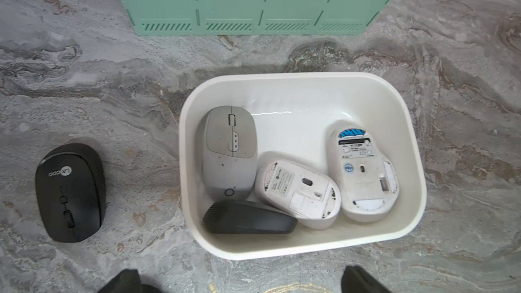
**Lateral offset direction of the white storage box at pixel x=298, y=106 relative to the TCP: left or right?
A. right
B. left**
A.

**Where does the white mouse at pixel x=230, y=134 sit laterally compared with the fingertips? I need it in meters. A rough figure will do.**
Left 0.01 m

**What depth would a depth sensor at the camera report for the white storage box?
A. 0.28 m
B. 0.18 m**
A.

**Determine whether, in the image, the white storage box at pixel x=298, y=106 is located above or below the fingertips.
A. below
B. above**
B.

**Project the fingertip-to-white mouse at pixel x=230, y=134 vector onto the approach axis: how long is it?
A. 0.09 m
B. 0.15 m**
B.

